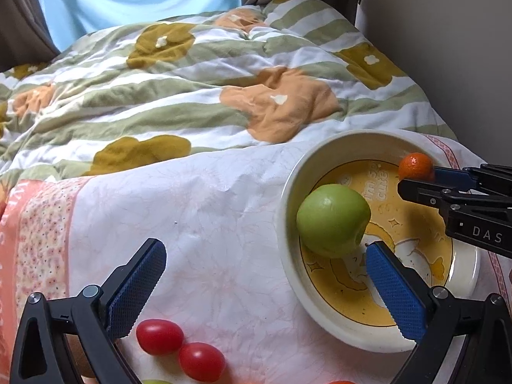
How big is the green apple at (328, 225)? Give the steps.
Actual size: about 5.2 cm
Edge pixels: (316, 253), (347, 186)
Size in the image = sqrt((347 - 316)^2 + (253 - 186)^2) = 74 px
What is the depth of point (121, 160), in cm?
44.8
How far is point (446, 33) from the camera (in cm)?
54.4
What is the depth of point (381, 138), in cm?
21.6
